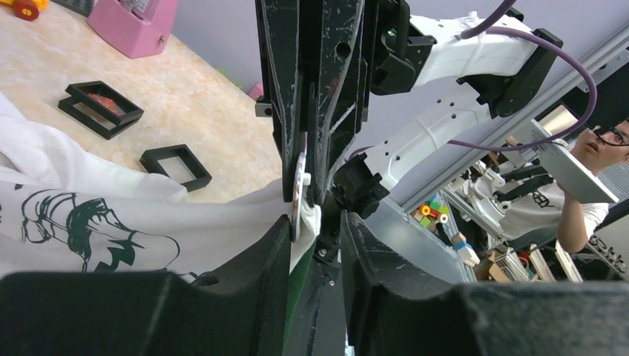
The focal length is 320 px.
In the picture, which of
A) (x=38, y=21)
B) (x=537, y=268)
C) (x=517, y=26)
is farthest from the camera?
(x=537, y=268)

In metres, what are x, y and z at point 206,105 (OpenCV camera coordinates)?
(-0.219, -0.140, 0.620)

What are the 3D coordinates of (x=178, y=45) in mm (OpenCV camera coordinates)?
(-312, -292, 702)

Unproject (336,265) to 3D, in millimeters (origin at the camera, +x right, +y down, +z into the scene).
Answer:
(28, 149, 544)

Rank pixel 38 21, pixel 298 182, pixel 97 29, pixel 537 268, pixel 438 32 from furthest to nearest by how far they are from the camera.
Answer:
pixel 537 268, pixel 97 29, pixel 38 21, pixel 438 32, pixel 298 182

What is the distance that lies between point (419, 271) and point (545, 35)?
44.3 centimetres

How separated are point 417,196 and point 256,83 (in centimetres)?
53.5

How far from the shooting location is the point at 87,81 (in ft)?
1.50

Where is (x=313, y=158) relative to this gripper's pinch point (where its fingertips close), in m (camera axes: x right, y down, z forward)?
(-0.003, -0.029, 0.014)

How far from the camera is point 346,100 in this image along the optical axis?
20.2 centimetres

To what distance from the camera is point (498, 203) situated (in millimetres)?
1431

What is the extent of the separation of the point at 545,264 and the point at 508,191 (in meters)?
2.66

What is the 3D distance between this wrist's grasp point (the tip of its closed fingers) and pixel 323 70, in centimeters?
7.8

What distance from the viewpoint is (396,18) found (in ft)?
0.91

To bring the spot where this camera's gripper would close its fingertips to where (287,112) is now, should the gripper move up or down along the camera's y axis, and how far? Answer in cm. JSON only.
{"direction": "up", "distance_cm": 5.3}

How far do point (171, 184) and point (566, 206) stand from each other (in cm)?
140.8

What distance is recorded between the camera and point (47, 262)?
25.5 centimetres

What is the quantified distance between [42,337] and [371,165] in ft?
1.65

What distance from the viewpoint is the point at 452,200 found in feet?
4.55

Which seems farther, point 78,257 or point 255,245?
point 78,257

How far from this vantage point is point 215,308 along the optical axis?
46 millimetres

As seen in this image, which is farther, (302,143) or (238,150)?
(238,150)

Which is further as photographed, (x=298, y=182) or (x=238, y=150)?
(x=238, y=150)

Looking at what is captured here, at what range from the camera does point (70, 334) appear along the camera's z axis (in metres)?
0.03

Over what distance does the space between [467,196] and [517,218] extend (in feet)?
0.78

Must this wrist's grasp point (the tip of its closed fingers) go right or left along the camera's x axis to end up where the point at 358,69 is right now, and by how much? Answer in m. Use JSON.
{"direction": "right", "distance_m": 0.024}

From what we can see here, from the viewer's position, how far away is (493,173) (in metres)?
1.40
